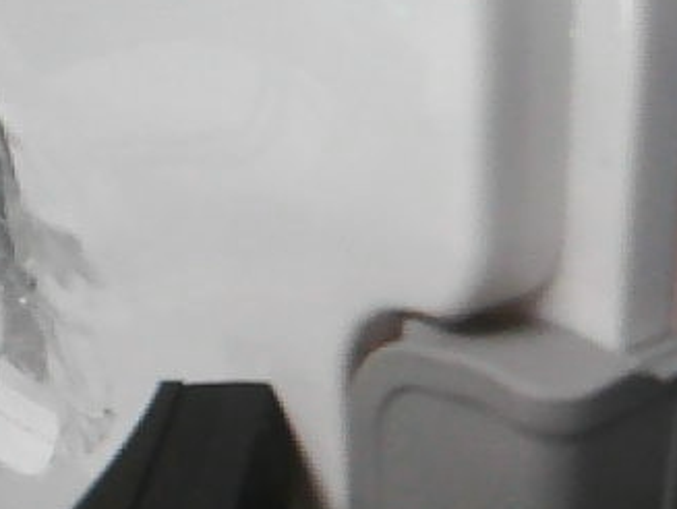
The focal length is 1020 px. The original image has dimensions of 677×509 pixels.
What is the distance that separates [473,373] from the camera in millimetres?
83

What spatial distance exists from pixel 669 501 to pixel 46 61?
0.080m

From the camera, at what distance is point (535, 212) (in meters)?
0.085

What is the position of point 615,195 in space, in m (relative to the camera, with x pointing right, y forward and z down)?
(0.023, 0.082, -0.005)

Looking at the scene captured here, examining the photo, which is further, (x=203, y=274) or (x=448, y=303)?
(x=203, y=274)

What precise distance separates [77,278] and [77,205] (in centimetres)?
1.4

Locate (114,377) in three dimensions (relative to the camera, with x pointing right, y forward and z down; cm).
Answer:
(-2.8, 13.6, 1.5)

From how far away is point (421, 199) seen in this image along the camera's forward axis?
3.42 inches

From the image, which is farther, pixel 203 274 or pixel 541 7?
pixel 203 274

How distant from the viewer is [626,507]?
85 mm

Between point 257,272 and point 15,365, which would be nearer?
point 257,272

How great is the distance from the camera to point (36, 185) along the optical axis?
13.3 cm

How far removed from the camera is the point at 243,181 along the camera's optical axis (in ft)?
0.349

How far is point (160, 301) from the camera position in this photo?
0.394ft

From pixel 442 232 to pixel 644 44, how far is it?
2.3 cm

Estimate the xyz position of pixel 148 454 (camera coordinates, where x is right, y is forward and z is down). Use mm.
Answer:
(-17, 97, 18)

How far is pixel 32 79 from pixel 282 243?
0.127ft

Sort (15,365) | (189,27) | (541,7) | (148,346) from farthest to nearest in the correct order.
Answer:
(15,365) → (148,346) → (189,27) → (541,7)

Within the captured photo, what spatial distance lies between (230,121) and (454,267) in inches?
1.18

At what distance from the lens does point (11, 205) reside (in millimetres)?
146

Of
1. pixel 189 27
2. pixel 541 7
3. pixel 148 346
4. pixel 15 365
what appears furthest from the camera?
pixel 15 365

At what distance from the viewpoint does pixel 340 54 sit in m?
0.088
